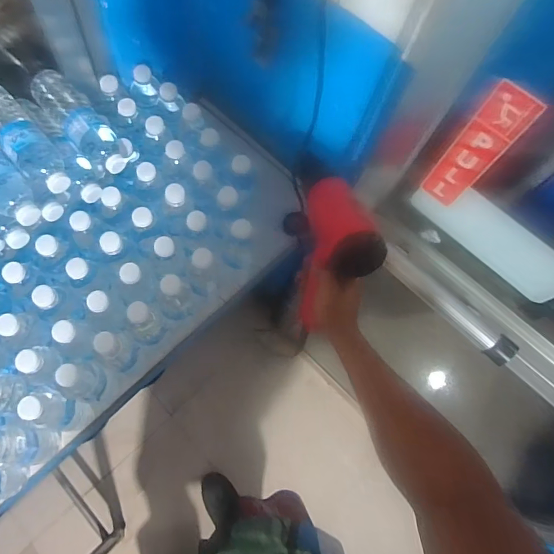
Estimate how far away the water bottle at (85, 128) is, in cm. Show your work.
Opposite edges: (39, 72), (122, 171)
Real size ≈ 21.0 cm
Size in the image = sqrt((122 - 39)^2 + (171 - 72)^2) = 129 px
Focal length ≈ 430 px
Distance = focal length * real size / size in the image = 430 * 21.0 / 129 = 70.0 cm
